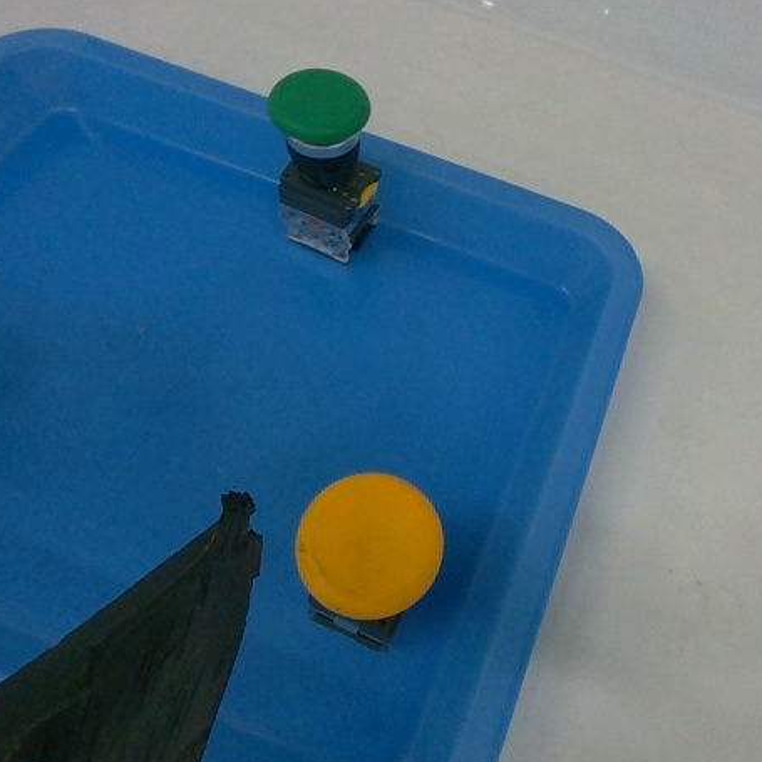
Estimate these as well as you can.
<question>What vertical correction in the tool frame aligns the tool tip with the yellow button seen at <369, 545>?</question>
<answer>The gripper should go 5.2 centimeters down.</answer>
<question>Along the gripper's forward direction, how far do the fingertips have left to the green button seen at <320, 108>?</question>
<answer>About 18.8 centimeters.</answer>
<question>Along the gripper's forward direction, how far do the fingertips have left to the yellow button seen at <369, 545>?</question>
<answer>About 5.2 centimeters.</answer>
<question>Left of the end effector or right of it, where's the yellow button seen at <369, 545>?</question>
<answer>Looks like left.</answer>
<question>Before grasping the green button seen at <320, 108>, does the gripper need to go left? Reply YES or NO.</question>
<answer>YES</answer>
